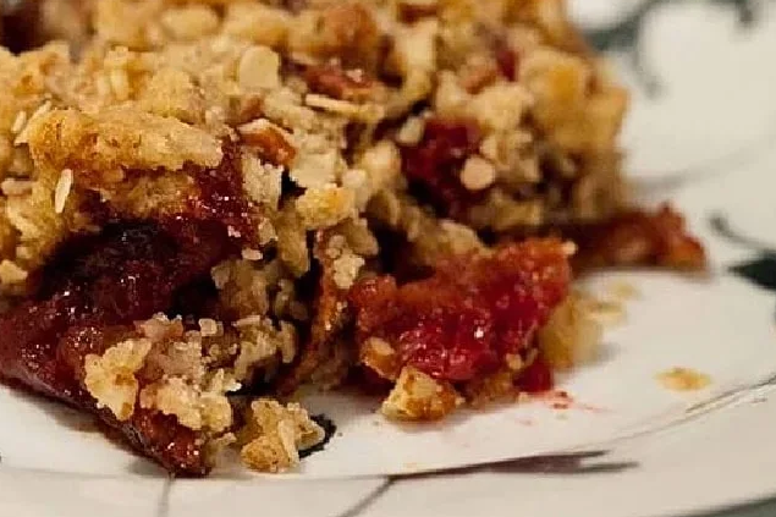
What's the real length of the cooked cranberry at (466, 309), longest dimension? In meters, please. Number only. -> 0.024
